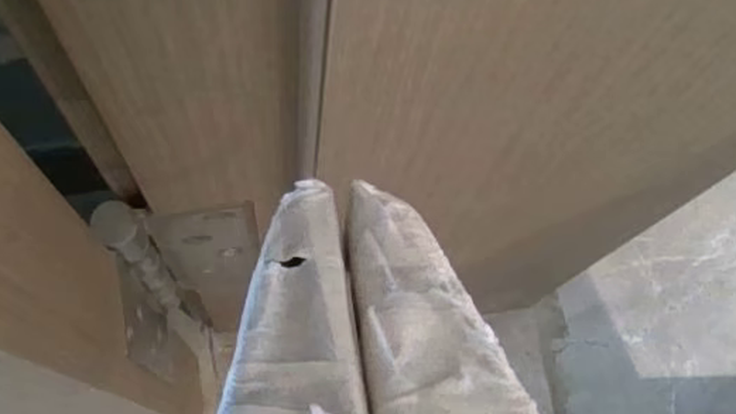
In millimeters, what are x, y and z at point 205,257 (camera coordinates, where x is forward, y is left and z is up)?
(429, 77, -24)

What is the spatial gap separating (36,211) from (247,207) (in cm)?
13.4

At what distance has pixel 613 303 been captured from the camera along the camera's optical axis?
2.363ft

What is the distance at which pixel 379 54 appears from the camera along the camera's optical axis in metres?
0.211

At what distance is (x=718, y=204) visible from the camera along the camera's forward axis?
0.753 m

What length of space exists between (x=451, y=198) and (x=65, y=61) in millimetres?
170

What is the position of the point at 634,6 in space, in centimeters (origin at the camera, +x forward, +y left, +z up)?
(21.1, -5.7, 4.3)

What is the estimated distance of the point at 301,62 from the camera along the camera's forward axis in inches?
8.85

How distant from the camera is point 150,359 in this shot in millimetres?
397

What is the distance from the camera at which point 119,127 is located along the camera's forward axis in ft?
0.860

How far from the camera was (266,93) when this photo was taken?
254 millimetres

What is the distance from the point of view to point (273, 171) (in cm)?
32.4

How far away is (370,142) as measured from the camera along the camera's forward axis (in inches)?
10.62

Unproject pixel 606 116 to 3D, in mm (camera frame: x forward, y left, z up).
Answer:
(285, -70, 26)

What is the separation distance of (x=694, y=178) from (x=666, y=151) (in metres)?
0.061

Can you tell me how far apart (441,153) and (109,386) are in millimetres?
134
